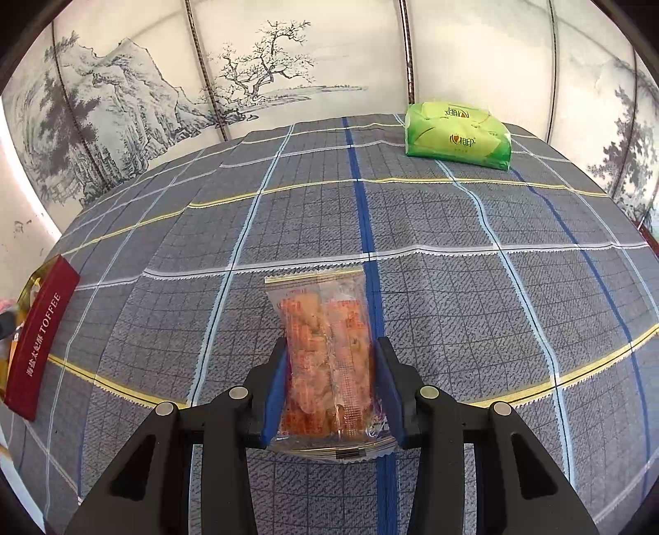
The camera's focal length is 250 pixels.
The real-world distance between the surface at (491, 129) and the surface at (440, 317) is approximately 10.1 inches.
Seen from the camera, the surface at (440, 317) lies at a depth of 5.3 inches.
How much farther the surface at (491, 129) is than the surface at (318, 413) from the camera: 5.0 inches.
